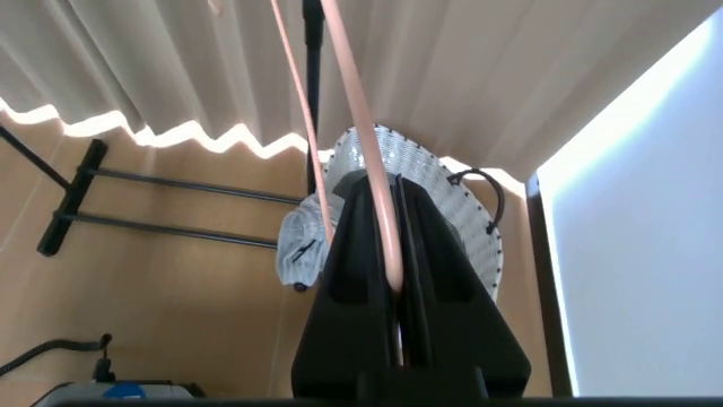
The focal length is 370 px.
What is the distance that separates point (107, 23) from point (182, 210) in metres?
0.503

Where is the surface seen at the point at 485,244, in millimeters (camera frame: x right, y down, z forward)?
(248, 78, 741)

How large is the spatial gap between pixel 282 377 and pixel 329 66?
2.623ft

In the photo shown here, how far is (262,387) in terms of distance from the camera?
937 millimetres

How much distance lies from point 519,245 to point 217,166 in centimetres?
98.4

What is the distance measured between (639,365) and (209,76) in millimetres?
1232

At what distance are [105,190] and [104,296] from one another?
31.2 centimetres

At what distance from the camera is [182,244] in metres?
1.047

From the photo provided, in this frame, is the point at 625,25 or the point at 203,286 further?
the point at 203,286

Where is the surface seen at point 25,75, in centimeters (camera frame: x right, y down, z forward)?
(-88.7, -34.5, 96.0)

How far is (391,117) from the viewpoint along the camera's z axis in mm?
1080

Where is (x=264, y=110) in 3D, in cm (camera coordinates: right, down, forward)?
(-28.4, -28.1, 108.5)

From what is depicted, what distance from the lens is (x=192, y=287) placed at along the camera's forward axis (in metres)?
1.010

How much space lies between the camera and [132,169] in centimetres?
111.1

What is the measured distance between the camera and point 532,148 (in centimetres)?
112.2

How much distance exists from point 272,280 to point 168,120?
59.1 cm

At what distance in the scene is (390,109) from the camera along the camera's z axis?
3.456ft

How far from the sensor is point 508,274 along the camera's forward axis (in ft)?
3.756

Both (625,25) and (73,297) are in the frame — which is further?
(73,297)

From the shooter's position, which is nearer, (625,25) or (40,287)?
(625,25)

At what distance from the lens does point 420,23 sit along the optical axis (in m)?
0.808
